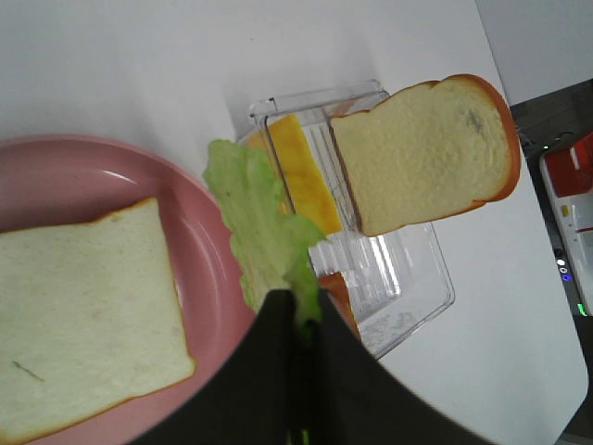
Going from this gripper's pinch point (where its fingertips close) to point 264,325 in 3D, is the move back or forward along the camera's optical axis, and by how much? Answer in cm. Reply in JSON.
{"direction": "back", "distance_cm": 2.5}

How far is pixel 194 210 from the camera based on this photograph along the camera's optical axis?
0.948ft

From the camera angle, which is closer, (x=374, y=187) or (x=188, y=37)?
(x=188, y=37)

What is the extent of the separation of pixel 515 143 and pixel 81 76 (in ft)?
0.929

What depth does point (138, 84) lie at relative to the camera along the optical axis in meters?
0.304

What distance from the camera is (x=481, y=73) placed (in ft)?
1.837

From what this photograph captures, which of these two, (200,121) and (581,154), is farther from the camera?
(581,154)

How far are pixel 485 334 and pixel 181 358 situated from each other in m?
0.347

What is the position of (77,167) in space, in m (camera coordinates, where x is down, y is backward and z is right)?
(-0.020, -0.260, -0.123)

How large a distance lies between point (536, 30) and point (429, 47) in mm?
144

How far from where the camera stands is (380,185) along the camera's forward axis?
1.211 feet

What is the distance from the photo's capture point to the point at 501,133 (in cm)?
30.9

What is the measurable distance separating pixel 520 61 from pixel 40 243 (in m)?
0.557

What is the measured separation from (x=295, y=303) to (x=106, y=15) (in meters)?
0.270

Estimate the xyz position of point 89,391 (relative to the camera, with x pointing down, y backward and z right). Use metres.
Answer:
(0.095, -0.232, -0.103)

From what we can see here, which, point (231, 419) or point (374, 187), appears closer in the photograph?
point (231, 419)

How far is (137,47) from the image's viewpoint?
0.308m

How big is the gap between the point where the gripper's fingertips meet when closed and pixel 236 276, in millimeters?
180

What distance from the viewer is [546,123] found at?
79.51 inches

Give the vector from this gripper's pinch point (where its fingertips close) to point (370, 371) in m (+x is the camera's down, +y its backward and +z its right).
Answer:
(-0.003, 0.041, 0.013)

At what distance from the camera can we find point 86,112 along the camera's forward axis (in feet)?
0.924

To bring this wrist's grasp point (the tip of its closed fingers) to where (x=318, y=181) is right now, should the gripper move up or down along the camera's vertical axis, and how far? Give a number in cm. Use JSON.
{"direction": "up", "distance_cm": 4.5}

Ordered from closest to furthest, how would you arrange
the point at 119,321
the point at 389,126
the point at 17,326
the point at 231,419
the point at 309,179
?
the point at 231,419, the point at 17,326, the point at 119,321, the point at 309,179, the point at 389,126

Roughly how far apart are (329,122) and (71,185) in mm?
215

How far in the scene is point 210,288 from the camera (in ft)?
0.975

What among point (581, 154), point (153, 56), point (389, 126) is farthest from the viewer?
point (581, 154)

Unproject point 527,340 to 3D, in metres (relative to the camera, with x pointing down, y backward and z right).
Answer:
(0.158, -0.528, 0.266)
